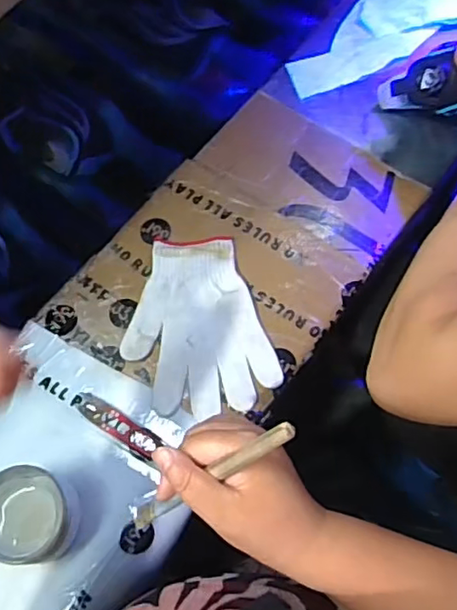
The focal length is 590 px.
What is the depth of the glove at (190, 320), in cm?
61.4
